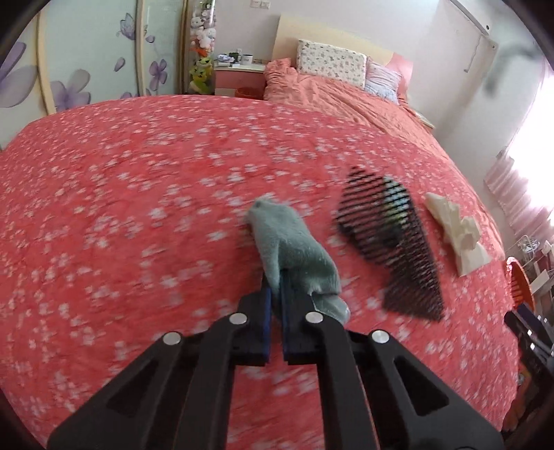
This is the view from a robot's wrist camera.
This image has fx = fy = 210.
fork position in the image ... can't see any fork
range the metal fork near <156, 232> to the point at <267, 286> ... not in this picture
